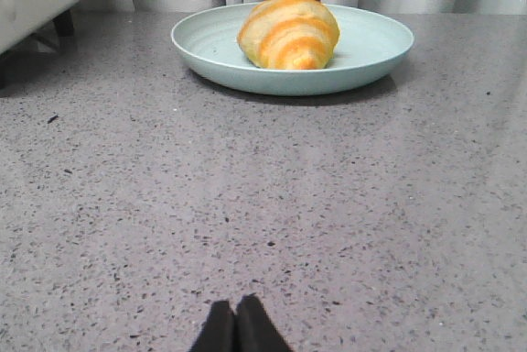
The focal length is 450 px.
**Question:** From the wrist cam's point of view, where is the bread relative to the gripper's aim, horizontally and vertically? Answer in a sentence.
**Answer:** Depth aside, aligning with the bread needs a move of 4.1 centimeters right and 7.6 centimeters up.

**Question:** Find the left/right offset of the plate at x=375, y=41 relative to the tips of the gripper. Answer in a sentence.
**Answer:** The off-center distance of the plate from the gripper centerline is 13.0 centimeters right.

**Question:** What distance along the pointing axis separates the jaws from the plate? Answer in a sentence.
**Answer:** The approach depth from the fingertips to the plate is about 33.9 centimeters.

**Question:** Suppose you drive the end effector forward by 52 centimeters. Would you still come up short of the bread? Return a boolean.
**Answer:** false

